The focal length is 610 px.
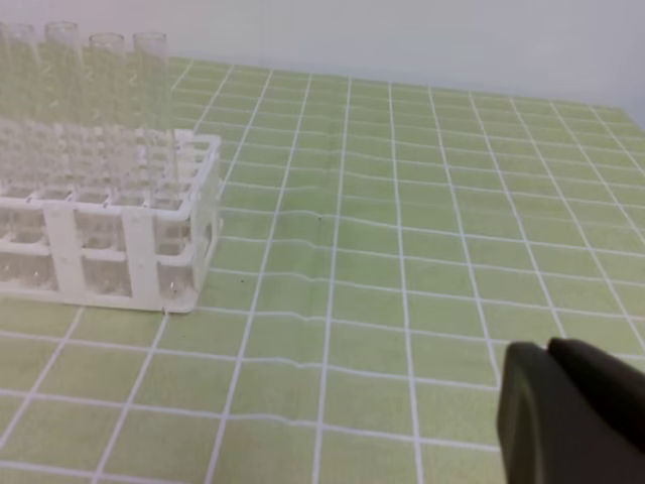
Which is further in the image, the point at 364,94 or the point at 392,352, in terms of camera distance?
the point at 364,94

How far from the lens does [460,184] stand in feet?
2.073

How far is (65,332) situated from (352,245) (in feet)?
0.764

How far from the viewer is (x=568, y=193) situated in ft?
2.098

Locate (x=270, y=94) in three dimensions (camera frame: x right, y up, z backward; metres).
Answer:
(-0.053, 0.212, -0.785)

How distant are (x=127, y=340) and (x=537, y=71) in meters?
0.718

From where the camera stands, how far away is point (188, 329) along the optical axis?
40.6cm

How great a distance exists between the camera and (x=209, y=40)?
0.862 m

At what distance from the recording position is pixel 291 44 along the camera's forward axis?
0.861 metres

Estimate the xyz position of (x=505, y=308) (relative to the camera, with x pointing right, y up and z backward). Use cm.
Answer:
(14.5, -3.6, -46.2)

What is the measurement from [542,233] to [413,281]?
0.162 metres

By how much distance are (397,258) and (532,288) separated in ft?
0.354

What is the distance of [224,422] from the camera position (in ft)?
1.128

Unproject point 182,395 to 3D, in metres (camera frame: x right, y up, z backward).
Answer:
(-0.075, -0.079, -0.357)

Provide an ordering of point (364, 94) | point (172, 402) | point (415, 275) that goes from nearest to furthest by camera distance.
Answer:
1. point (172, 402)
2. point (415, 275)
3. point (364, 94)

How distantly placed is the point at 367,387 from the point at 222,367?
3.56 inches

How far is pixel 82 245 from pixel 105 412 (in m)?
0.116

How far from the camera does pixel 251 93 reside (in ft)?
2.551

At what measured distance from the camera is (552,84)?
0.876 m

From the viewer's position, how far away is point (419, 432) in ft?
1.162

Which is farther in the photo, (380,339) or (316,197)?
(316,197)

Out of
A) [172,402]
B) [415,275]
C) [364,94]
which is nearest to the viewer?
[172,402]

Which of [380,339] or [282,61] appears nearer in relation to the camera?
[380,339]
